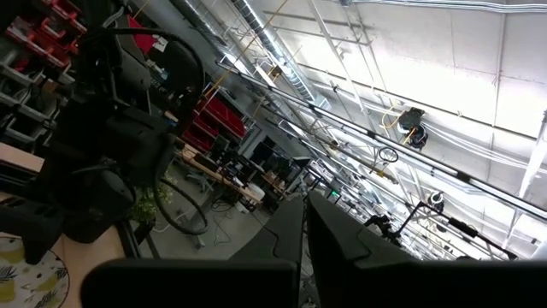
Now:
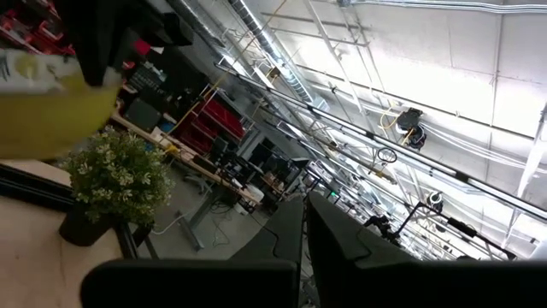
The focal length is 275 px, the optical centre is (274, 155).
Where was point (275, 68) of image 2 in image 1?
[277, 66]
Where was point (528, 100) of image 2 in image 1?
[531, 100]
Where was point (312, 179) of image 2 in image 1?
[313, 178]
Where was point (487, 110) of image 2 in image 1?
[489, 110]
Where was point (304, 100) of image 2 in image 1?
[306, 99]
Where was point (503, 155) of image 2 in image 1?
[505, 155]
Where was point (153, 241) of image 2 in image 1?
[154, 239]
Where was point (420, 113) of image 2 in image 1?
[422, 112]
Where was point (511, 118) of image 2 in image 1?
[513, 118]
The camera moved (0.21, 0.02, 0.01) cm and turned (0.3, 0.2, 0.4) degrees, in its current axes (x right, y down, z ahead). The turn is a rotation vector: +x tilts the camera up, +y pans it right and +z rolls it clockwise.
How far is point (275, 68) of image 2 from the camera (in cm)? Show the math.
Same point in image 1: (277, 66)
Lens distortion: small
With the camera's turn undone = (277, 66) rotated by (-0.3, -0.2, -0.4) degrees = (275, 68)
Shift in x = 275 - 275 = 0 px, too small to triangulate
Depth: about 490.7 cm
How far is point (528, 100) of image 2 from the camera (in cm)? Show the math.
Same point in image 1: (531, 100)
Lens distortion: small
With the camera's turn undone = (531, 100) rotated by (-0.3, -0.2, -0.4) degrees = (529, 100)
Shift in x = 529 - 528 = 1 px, too small to triangulate
Depth: about 255.6 cm
